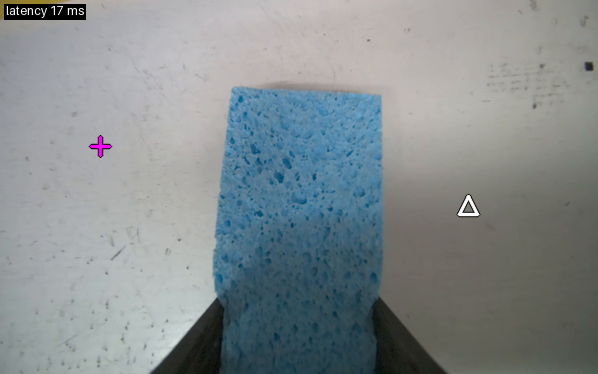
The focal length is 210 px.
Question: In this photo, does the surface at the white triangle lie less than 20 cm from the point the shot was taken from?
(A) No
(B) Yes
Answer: B

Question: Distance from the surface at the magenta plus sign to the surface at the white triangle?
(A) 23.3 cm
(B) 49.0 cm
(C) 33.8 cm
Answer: A

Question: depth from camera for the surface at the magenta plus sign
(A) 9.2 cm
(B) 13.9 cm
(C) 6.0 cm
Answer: B

